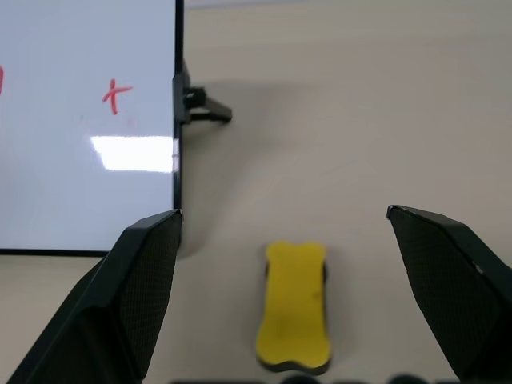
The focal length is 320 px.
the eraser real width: 3.7 cm
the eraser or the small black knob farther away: the small black knob
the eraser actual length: 7.5 cm
